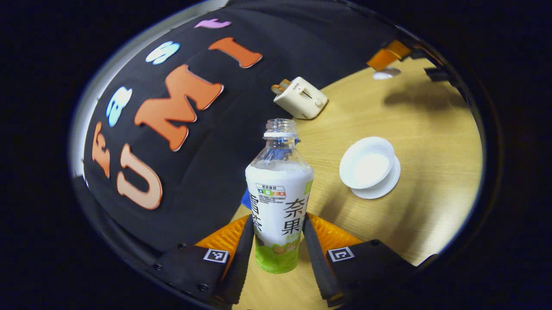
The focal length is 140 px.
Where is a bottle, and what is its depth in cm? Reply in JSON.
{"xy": [278, 171], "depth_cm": 9.5}
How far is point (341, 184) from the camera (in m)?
0.252
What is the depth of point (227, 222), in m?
0.641
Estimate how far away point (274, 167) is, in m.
0.099
